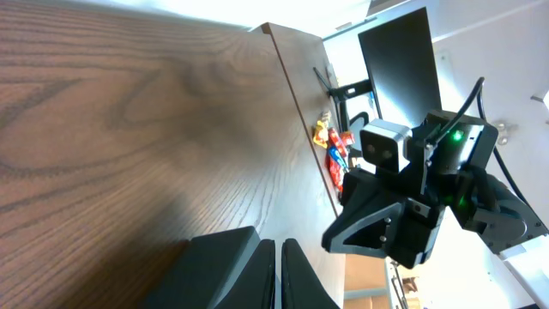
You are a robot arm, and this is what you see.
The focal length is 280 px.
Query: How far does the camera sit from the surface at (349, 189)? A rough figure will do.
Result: 30cm
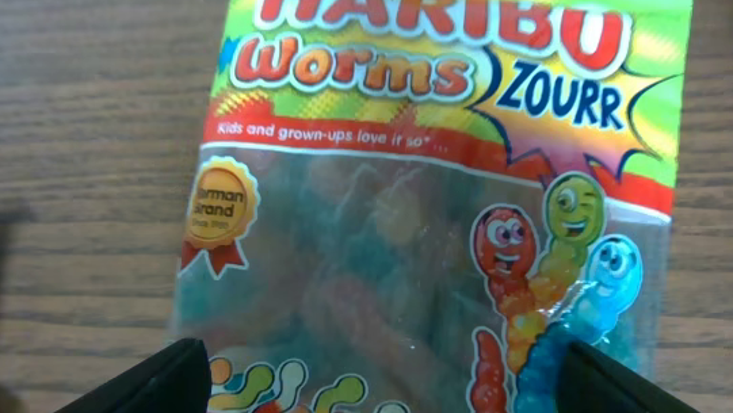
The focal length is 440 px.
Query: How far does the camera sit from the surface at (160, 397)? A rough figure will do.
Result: 8cm
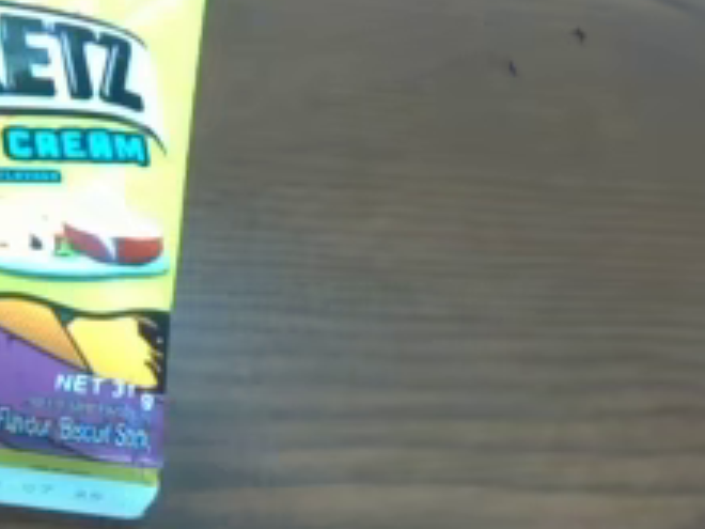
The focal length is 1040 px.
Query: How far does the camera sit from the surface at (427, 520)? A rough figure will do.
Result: 23cm
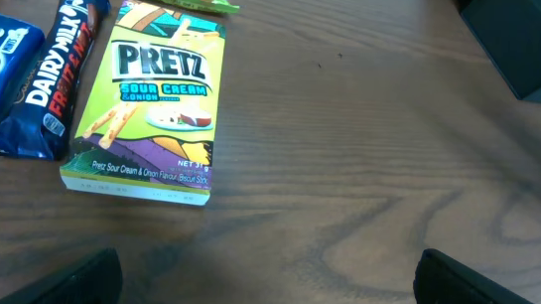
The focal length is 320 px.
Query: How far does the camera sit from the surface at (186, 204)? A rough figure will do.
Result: 20cm
